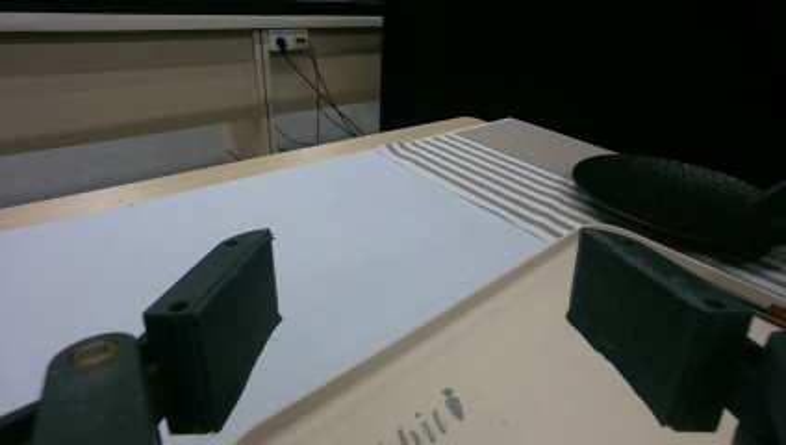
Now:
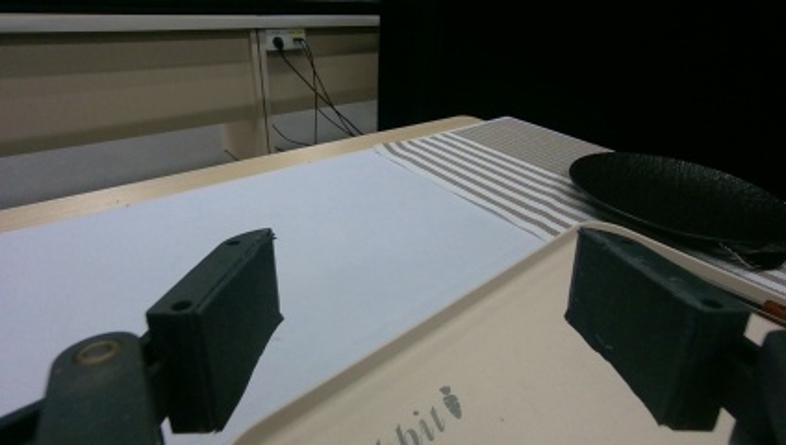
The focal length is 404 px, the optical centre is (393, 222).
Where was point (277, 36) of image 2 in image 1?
[280, 36]
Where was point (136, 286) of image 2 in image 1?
[138, 285]
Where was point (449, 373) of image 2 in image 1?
[451, 375]
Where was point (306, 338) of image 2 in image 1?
[308, 339]
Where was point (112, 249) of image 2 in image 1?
[114, 248]
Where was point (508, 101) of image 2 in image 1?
[510, 101]
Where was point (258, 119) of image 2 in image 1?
[260, 119]
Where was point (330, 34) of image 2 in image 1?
[333, 34]
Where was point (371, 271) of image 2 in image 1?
[373, 272]
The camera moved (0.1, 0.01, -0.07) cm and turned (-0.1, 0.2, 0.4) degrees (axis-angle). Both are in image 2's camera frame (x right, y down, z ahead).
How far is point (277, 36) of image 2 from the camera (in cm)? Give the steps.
Same point in image 1: (280, 36)
Lens distortion: small
Without the rotation = (280, 36) rotated by (0.1, -0.2, -0.4) degrees = (277, 36)
Disparity in x = 277 - 277 = 0 px, too small to triangulate
Estimated depth ~ 153.1 cm
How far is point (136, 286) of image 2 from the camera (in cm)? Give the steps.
Same point in image 1: (138, 285)
Lens distortion: small
Without the rotation = (138, 285) rotated by (0.1, -0.2, -0.4) degrees = (137, 286)
Disparity in x = 137 - 136 = 1 px, too small to triangulate
Estimated depth ~ 28.9 cm
